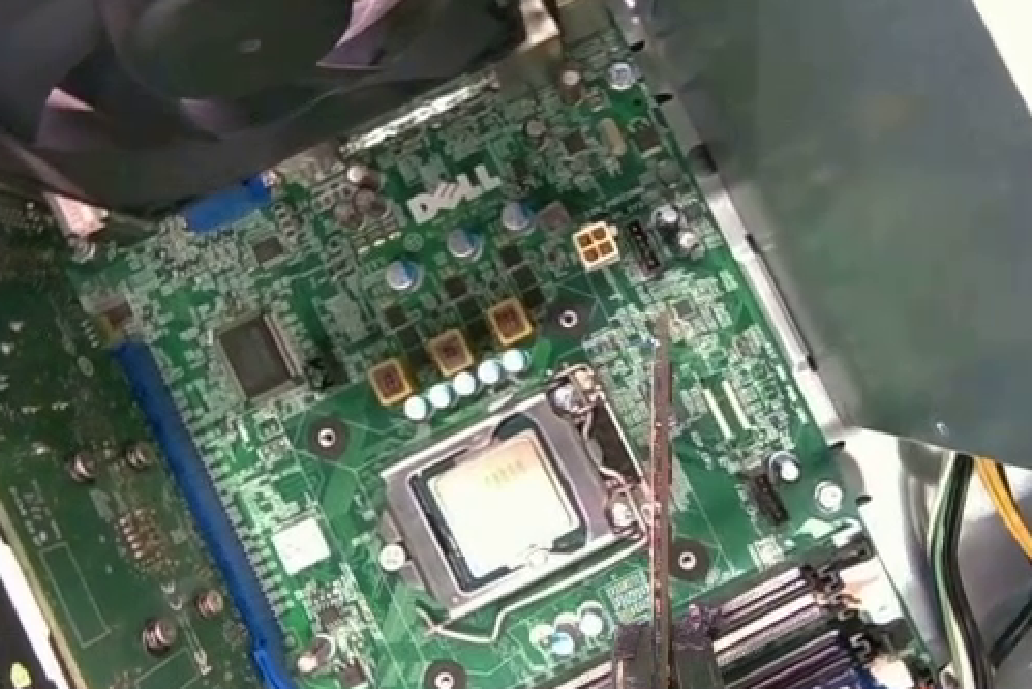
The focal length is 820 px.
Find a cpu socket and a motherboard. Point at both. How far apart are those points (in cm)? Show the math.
Cpu socket: at (497, 507), depth ~ 22.4 cm
Motherboard: at (309, 439), depth ~ 23.0 cm
Gap across the image ~ 5.7 cm
Depth gap = 23.0 - 22.4 = 0.6 cm
Distance = sqrt(gap across the image**2 + depth gap**2) = sqrt(5.7**2 + 0.6**2) = 5.7 cm
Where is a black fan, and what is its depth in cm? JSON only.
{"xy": [162, 32], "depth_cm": 12.3}
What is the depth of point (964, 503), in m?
0.221
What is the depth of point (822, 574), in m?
0.221
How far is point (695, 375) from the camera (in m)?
0.233
